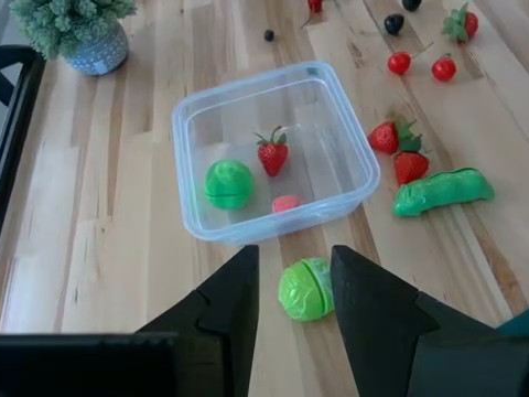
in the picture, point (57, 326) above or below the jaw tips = below
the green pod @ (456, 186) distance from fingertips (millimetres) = 267
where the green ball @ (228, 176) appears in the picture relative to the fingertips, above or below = above
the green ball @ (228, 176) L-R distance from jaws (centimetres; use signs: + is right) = -5.1
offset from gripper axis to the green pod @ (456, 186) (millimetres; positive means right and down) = (158, 41)
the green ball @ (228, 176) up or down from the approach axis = down
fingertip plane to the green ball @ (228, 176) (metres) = 0.240
